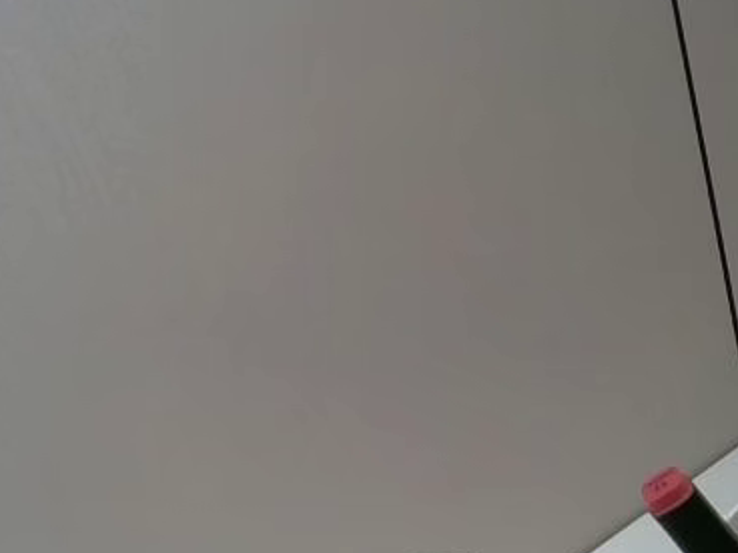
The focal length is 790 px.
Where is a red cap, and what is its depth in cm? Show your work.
Pixel: (668, 489)
Edges: (644, 501), (689, 479)
Span in pixels = sqrt((689 - 644)**2 + (501 - 479)**2) = 50 px
Physical span ~ 1.3 cm
Depth = focal length * physical span / span in pixels = 790 * 1.3 / 50 = 20.5 cm
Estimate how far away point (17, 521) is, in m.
0.290
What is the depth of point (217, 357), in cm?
32.1
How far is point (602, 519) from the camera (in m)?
0.441
